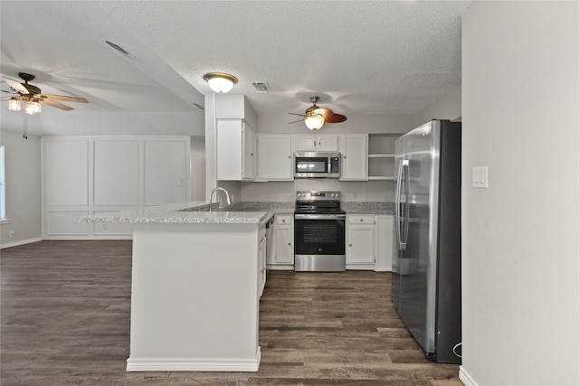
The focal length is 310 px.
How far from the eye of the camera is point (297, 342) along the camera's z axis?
93.8 inches

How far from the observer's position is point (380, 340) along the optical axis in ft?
7.98

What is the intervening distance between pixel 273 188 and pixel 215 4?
334 centimetres

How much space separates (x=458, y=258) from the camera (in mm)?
2164

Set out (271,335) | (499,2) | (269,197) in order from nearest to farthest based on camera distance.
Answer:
(499,2), (271,335), (269,197)

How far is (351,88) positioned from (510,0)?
2.07 m

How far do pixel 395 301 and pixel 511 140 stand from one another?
1975mm

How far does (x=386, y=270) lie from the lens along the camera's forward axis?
441cm

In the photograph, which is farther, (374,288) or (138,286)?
(374,288)

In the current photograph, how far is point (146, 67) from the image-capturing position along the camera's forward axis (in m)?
3.05

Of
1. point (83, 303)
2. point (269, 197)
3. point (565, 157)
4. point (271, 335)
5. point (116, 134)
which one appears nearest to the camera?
point (565, 157)

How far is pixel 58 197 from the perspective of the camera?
261 inches

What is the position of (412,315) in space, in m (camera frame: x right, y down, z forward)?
(0.99, 0.99, 2.45)

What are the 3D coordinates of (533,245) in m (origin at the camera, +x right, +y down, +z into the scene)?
(1.08, 0.23, 1.35)

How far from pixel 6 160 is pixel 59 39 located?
4698mm

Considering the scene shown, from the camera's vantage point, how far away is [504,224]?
1555 mm

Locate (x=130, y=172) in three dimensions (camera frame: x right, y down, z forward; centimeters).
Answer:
(-344, -45, 664)

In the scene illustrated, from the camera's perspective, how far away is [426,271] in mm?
2236

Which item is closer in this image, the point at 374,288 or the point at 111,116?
the point at 374,288

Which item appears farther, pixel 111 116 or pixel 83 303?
pixel 111 116

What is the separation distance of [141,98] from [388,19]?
12.6 ft

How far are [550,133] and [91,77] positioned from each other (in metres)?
4.33

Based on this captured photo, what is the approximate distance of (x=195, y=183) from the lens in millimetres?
6699
